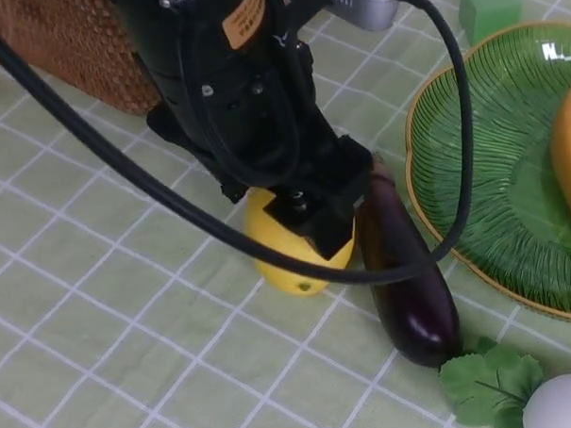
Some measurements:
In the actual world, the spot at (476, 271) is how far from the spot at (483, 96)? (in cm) 15.5
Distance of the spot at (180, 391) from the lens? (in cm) 48.8
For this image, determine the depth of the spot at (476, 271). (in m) 0.484
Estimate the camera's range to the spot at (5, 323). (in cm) 52.8
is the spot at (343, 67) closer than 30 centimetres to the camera No.
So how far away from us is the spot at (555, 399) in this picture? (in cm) 42.0
